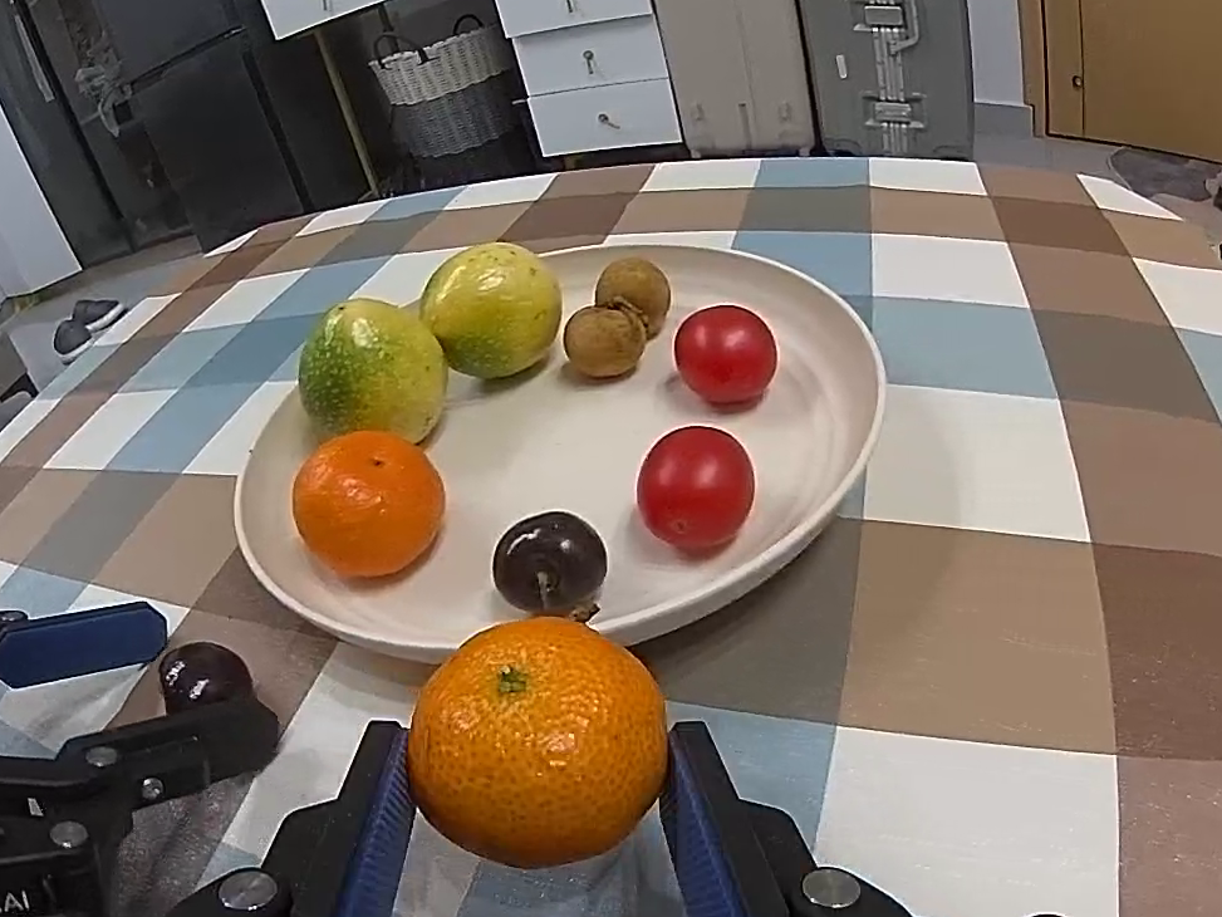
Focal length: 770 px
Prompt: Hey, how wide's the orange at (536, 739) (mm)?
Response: 39 mm

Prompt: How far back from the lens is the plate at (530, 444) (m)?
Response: 0.246 m

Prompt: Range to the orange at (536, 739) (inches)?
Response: 4.2 in

